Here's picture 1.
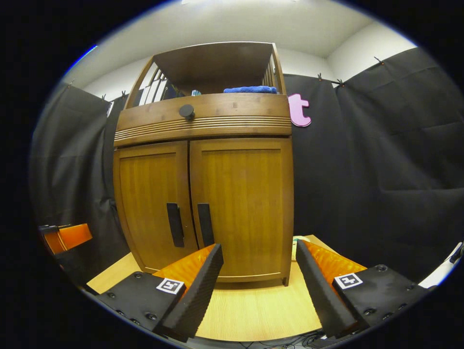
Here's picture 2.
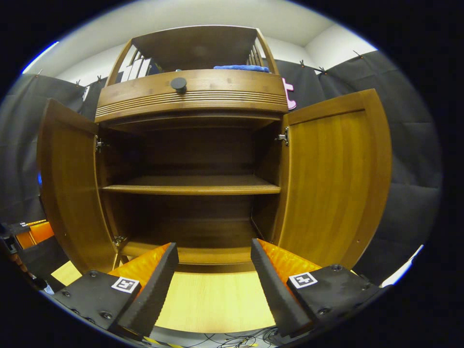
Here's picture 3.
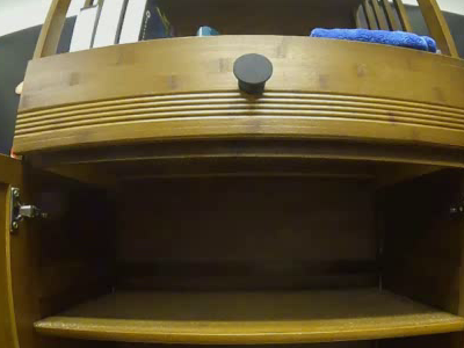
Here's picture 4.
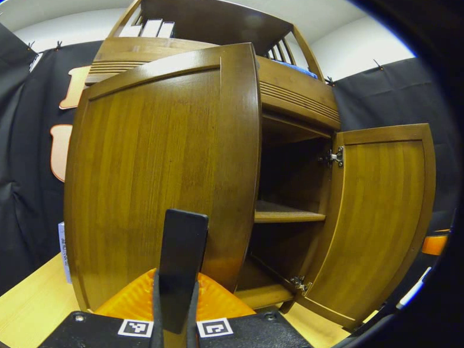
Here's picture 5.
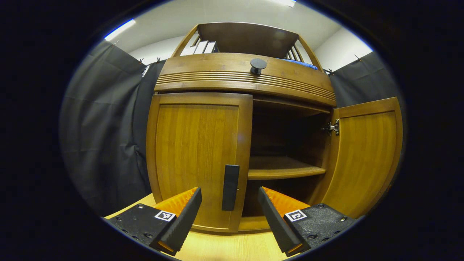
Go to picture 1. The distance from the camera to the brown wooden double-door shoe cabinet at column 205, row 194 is 42.5 cm.
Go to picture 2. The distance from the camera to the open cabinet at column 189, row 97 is 36.0 cm.
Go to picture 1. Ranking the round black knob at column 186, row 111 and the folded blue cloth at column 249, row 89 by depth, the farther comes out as the folded blue cloth.
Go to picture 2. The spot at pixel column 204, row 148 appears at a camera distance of 81.2 cm.
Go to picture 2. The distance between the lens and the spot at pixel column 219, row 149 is 82.1 cm.
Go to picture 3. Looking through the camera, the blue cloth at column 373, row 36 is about 48.9 cm away.
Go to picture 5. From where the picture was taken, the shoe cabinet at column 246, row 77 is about 26.1 cm away.
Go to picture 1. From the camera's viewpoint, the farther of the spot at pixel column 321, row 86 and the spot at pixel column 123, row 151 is the spot at pixel column 321, row 86.
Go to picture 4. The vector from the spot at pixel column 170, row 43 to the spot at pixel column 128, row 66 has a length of 3.4 cm.
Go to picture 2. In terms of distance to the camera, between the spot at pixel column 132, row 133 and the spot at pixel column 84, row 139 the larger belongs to the spot at pixel column 132, row 133.
